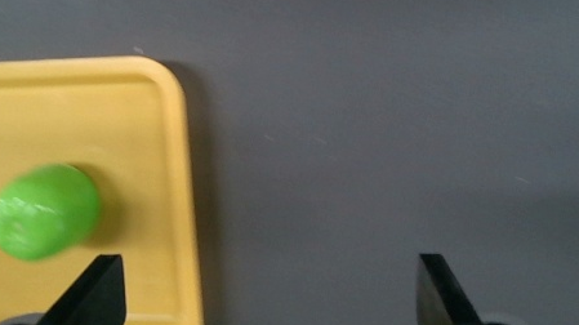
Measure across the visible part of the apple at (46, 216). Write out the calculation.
True size ≈ 6.9 cm
Edge pixels: (27, 173), (62, 250)
Size in pixels = √((62 − 27)² + (250 − 173)²) = 85 px
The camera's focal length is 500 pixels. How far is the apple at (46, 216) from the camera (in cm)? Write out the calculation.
Distance = focal length × true size ÷ size in pixels = 500 × 6.9 ÷ 85 = 40.6 cm
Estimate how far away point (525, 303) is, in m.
0.415
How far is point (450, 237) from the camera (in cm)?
41.5
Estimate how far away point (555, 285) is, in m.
0.411
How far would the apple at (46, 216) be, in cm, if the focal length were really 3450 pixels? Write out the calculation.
Distance = focal length × true size ÷ size in pixels = 3450 × 6.9 ÷ 85 = 280.1 cm
